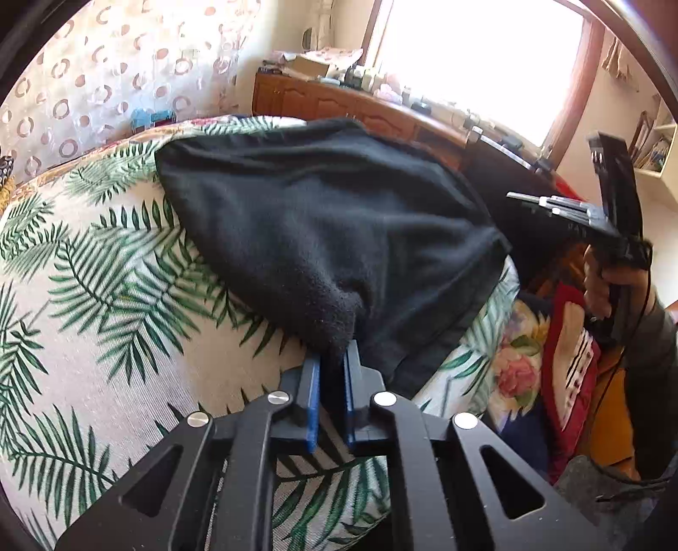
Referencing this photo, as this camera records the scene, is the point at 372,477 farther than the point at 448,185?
No

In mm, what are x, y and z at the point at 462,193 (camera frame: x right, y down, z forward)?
(132, -92, 230)

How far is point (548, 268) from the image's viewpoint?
0.570 metres

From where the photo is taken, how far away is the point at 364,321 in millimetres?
133

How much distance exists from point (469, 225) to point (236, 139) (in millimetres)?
259

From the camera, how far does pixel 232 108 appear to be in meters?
1.586

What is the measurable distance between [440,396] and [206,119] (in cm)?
146.4

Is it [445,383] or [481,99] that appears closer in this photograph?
[445,383]

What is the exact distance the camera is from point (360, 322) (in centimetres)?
13.1

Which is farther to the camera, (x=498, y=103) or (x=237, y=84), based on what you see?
(x=237, y=84)

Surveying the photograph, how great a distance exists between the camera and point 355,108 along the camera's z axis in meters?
1.200

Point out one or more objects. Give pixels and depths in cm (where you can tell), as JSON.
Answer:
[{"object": "palm-leaf bedspread", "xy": [98, 271]}, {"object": "black garment", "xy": [322, 221], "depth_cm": 17.0}]

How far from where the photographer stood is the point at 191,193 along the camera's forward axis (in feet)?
0.605

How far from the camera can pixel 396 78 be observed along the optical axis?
1172 mm

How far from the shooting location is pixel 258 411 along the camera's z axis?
0.070 meters

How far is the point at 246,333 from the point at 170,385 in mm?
52

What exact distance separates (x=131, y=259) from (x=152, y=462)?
0.154 metres

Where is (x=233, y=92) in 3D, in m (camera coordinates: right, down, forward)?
(-0.755, -1.470, 1.493)
